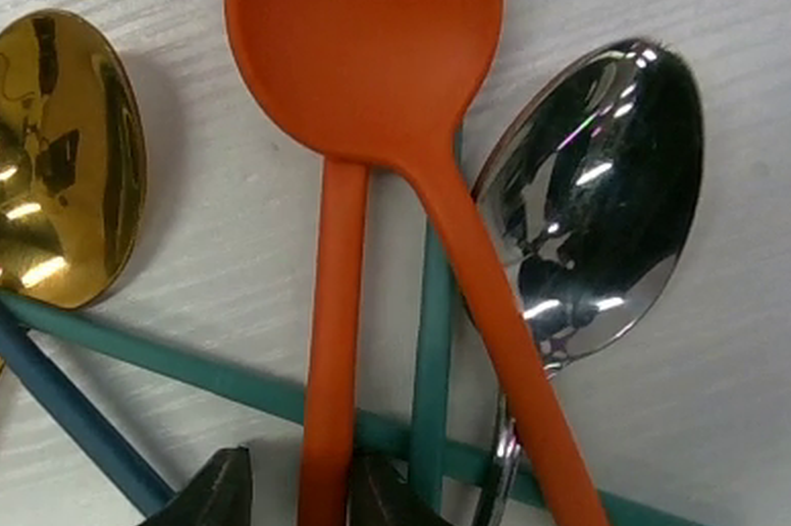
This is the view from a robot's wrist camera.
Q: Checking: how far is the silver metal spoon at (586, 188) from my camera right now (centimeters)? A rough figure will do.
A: About 12 cm
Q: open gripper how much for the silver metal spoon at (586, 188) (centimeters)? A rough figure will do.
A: About 3 cm
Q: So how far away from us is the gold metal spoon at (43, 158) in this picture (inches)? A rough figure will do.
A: About 5 in
